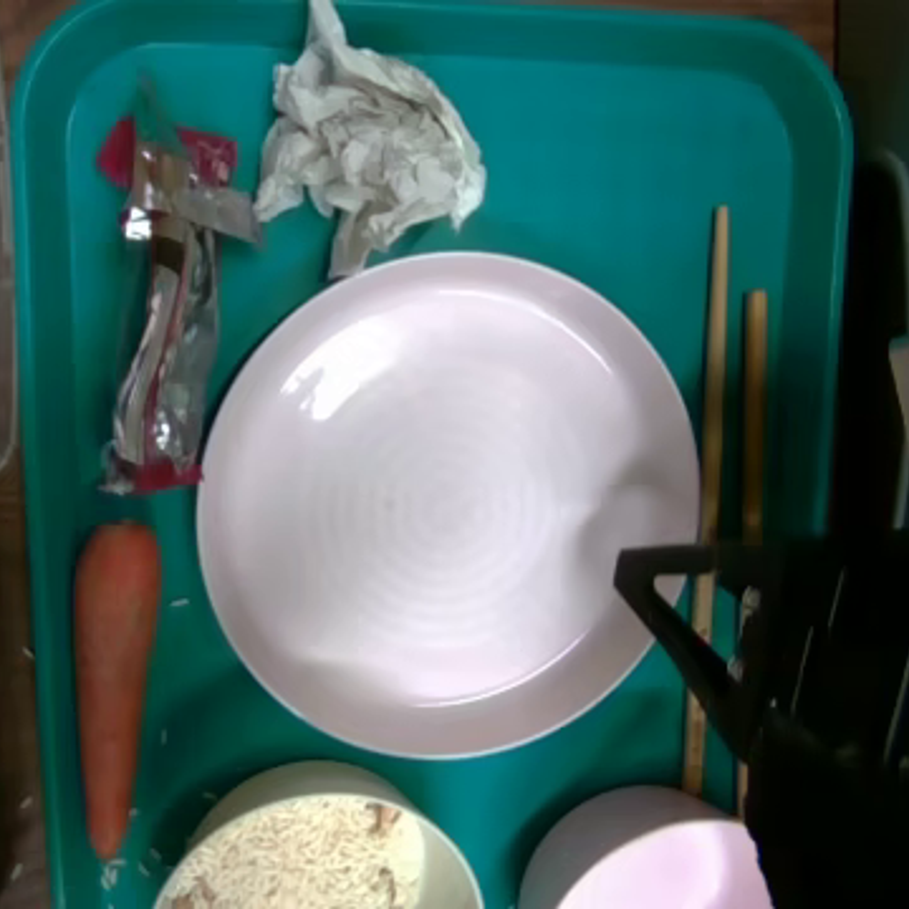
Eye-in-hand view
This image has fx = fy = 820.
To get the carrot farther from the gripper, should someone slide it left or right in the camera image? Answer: left
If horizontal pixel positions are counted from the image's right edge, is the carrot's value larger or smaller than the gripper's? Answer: larger
